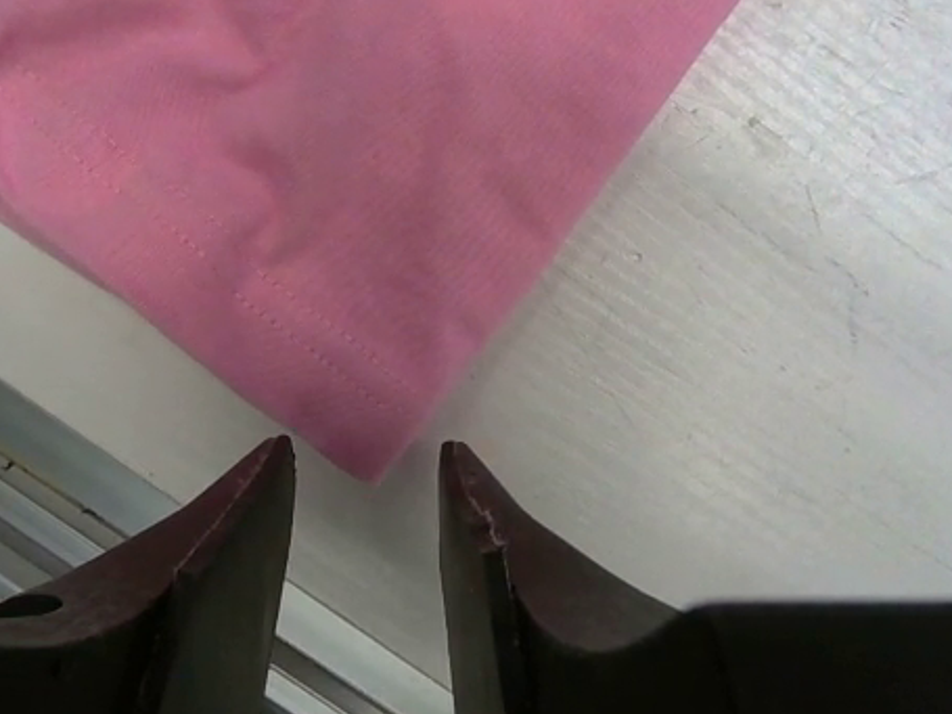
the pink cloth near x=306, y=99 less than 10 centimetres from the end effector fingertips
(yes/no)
yes
